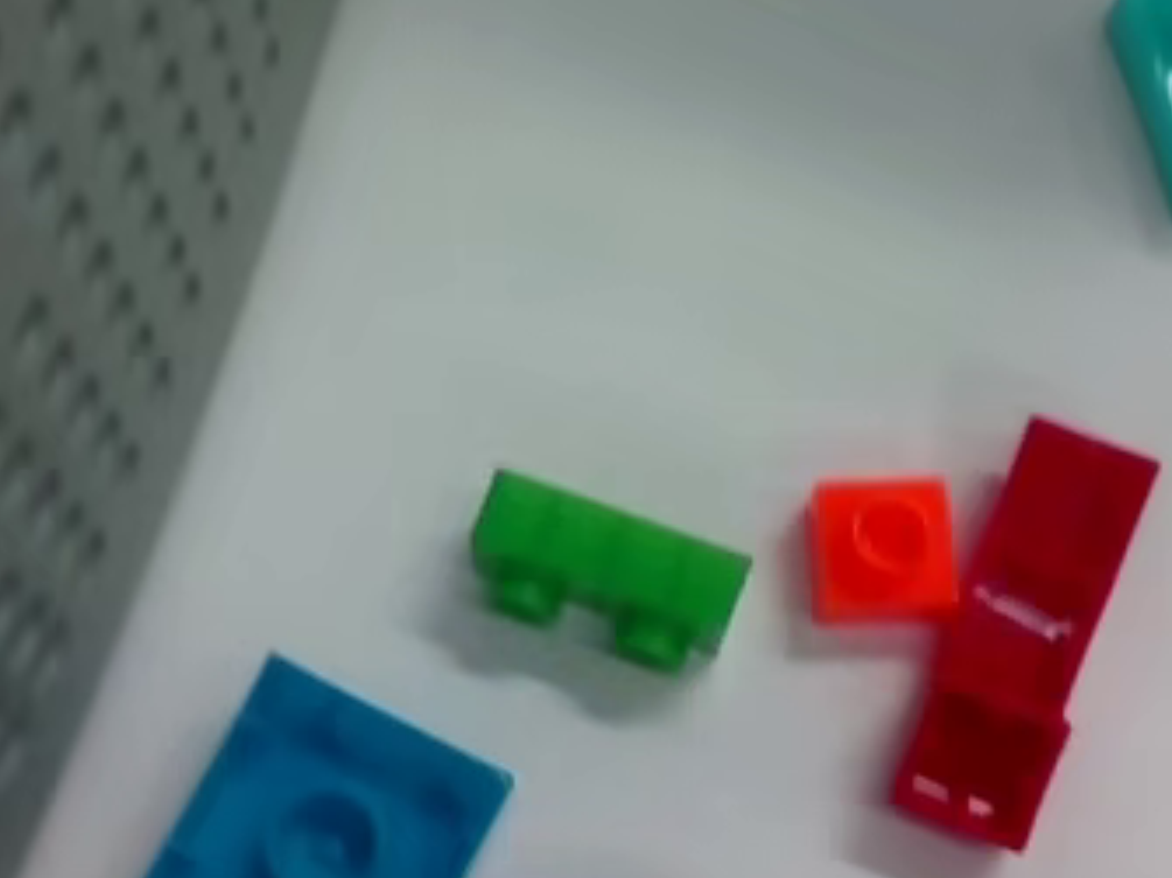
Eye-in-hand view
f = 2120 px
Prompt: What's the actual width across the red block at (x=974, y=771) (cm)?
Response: Approx. 1.5 cm

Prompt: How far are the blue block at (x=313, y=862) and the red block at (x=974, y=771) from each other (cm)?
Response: Approx. 7.5 cm

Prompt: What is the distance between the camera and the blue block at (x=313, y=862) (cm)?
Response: Approx. 23.9 cm

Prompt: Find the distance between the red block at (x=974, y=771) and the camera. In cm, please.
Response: Approx. 24.1 cm

